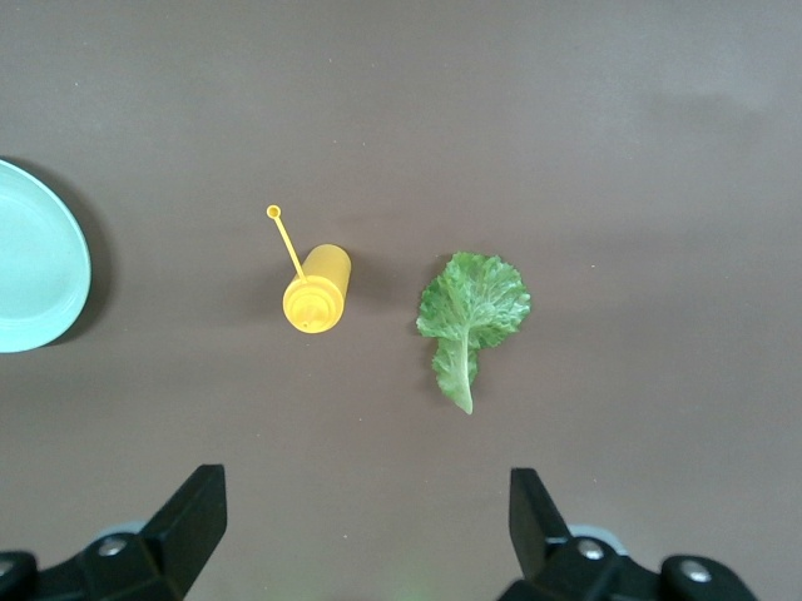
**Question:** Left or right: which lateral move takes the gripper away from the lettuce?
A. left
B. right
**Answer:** A.

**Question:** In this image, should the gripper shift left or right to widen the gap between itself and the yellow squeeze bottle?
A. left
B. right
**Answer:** B.

